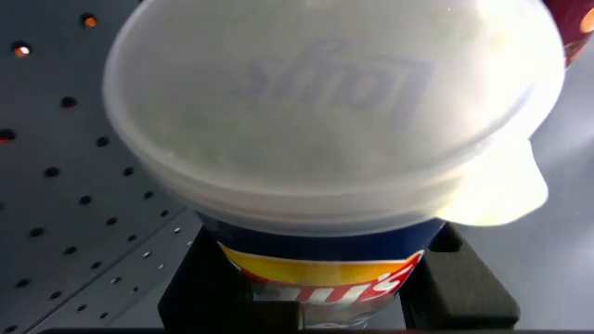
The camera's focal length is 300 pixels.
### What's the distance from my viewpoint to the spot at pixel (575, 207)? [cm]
Approx. 25 cm.

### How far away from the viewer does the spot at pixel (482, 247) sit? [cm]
Approx. 23 cm.

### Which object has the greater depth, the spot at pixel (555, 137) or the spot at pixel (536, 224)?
The spot at pixel (555, 137).

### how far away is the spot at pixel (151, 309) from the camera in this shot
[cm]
Approx. 23 cm.

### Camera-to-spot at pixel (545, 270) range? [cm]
Approx. 22 cm.

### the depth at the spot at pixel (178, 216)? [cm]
Approx. 24 cm.

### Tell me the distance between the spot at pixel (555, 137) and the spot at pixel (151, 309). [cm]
Approx. 40 cm.

